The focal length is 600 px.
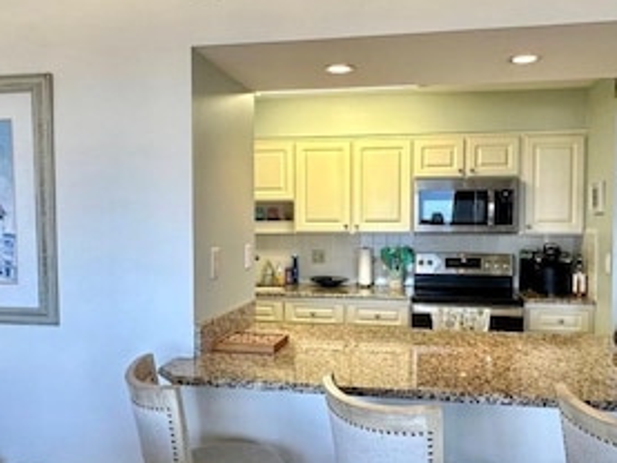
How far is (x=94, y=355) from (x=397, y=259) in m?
2.93

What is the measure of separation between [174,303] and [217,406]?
432 mm

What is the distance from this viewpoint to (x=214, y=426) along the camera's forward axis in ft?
7.59

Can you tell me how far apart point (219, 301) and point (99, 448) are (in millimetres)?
768

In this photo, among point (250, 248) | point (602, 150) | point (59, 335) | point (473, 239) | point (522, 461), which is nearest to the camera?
point (522, 461)

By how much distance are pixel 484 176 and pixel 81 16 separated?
3006mm

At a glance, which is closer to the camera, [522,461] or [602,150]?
[522,461]

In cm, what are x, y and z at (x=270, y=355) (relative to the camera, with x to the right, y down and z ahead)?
(-15, 49, 234)

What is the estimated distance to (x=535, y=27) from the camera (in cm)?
204

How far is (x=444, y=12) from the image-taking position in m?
2.07

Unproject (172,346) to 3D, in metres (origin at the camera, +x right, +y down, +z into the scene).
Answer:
(-0.54, 0.46, 2.35)

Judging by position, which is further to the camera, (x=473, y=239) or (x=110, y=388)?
(x=473, y=239)

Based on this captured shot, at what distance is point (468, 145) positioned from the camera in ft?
14.6

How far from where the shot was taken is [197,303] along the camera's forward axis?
2.36m

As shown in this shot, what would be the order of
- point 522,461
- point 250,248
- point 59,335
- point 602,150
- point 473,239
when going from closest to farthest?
point 522,461 → point 59,335 → point 250,248 → point 602,150 → point 473,239

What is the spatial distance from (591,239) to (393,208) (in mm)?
1422

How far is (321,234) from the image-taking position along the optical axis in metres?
5.06

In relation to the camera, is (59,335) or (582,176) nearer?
(59,335)

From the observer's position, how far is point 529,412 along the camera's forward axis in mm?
2054

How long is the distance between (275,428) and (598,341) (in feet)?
4.81

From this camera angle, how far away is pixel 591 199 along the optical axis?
13.6ft

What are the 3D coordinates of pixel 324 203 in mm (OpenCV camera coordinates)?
(122, -213, 4703)

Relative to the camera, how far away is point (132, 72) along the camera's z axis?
2353mm
